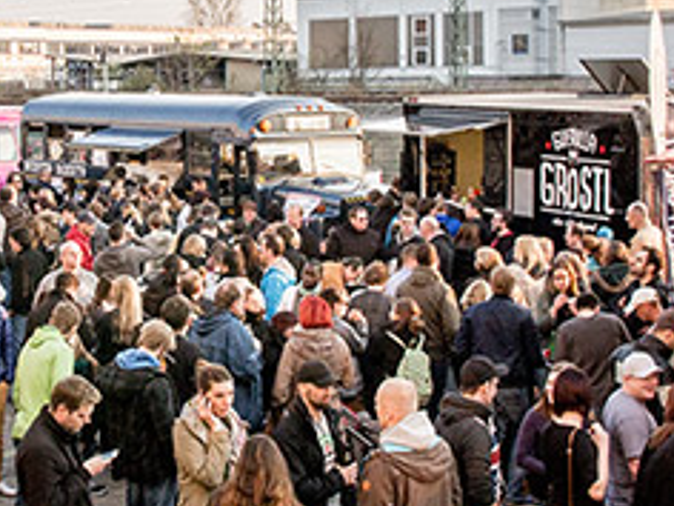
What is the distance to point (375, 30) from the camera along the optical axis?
75.6m

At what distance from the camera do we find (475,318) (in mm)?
10407

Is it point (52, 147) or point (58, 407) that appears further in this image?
point (52, 147)

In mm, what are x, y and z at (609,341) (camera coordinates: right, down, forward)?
(1633, 532, 9826)

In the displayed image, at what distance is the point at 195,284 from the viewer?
10990mm

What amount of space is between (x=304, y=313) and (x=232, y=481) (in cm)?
307

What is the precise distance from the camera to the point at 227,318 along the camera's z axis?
1008cm

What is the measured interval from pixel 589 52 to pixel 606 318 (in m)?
59.4

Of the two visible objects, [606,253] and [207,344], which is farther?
[606,253]

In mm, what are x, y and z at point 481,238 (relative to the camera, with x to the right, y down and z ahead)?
(1430, -143, 16186)

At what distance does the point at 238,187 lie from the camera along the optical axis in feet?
77.6

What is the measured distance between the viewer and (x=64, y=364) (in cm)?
942

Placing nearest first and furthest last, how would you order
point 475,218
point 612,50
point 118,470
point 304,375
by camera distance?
1. point 304,375
2. point 118,470
3. point 475,218
4. point 612,50

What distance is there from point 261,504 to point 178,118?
755 inches

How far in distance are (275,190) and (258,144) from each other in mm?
769

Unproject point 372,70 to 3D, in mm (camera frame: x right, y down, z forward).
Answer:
(1631, -8462, 74645)

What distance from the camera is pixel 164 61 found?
6503 centimetres

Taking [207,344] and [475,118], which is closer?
[207,344]

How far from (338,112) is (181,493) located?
16.9m

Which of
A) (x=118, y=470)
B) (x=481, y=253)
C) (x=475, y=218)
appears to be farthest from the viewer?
(x=475, y=218)

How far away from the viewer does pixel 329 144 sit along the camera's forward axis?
2414 centimetres

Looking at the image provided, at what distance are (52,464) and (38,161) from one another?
22363mm

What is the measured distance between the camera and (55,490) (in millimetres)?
7370
